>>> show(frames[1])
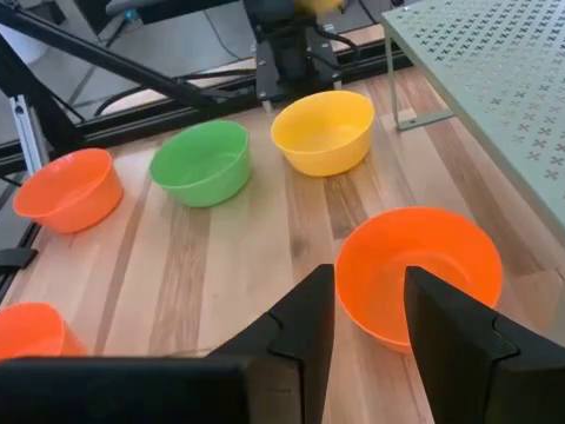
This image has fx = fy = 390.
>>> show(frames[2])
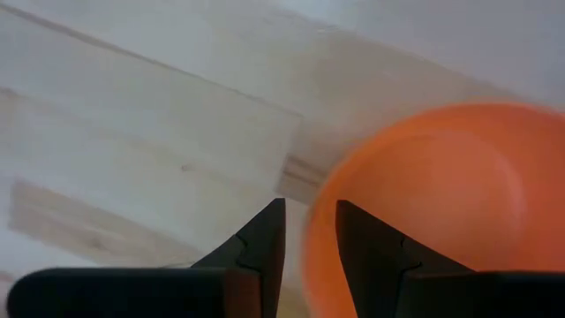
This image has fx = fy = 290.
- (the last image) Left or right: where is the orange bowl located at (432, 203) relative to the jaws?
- Right
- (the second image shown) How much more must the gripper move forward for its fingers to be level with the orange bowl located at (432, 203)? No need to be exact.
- Roughly 3 centimeters
